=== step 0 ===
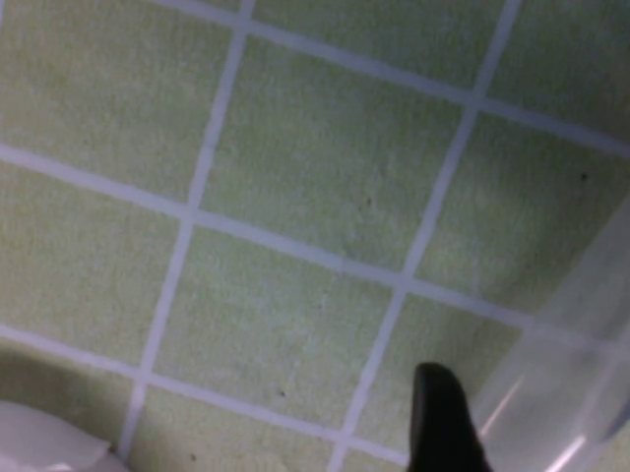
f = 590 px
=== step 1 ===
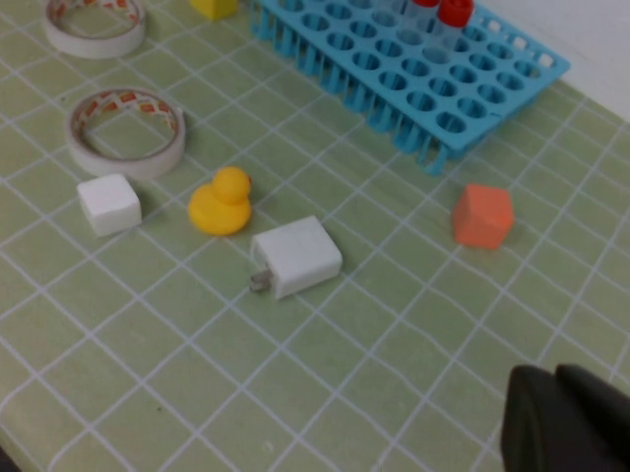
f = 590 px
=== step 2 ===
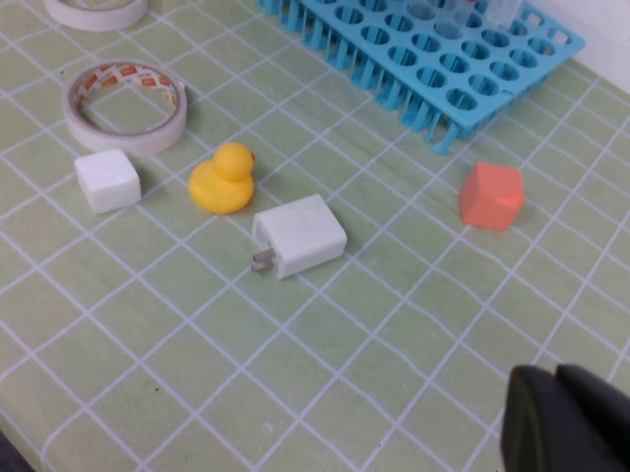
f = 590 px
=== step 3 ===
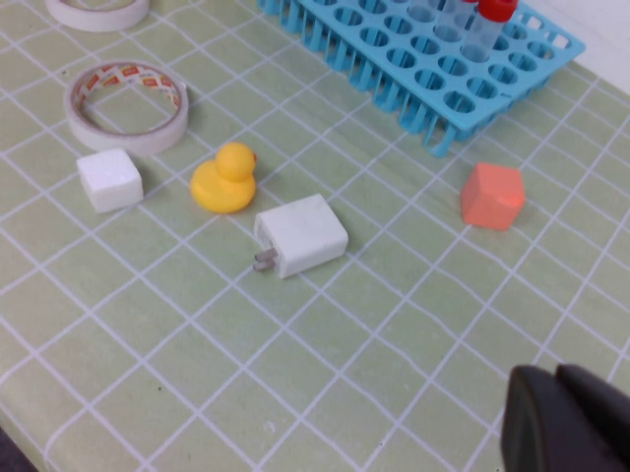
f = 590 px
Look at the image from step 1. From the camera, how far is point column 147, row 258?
Approximately 17.2 inches
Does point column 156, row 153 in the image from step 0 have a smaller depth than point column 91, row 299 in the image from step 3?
Yes
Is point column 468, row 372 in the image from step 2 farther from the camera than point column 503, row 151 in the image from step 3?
No
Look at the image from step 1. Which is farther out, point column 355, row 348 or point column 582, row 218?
Point column 582, row 218
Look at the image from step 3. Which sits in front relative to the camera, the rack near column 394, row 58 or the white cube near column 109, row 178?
The white cube
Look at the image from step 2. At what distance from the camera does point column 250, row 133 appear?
Approximately 19.7 inches
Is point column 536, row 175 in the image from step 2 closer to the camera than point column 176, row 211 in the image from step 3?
No
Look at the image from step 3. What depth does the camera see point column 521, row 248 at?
Approximately 19.2 inches
